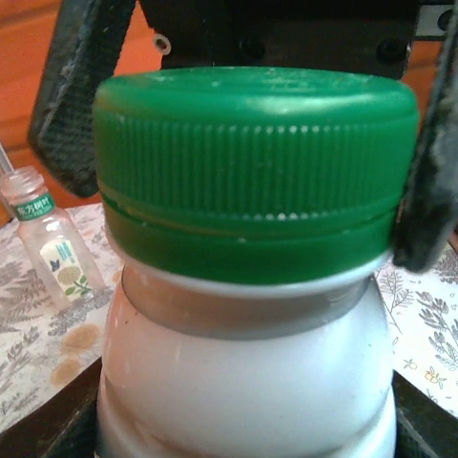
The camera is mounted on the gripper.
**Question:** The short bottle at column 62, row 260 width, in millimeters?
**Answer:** 56mm

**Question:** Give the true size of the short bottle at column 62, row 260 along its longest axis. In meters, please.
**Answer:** 0.158m

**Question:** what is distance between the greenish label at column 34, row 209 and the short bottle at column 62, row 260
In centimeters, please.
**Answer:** 6.0cm

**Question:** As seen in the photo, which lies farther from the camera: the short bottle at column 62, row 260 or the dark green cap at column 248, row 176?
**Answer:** the short bottle

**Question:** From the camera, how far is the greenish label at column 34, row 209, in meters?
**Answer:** 0.378m

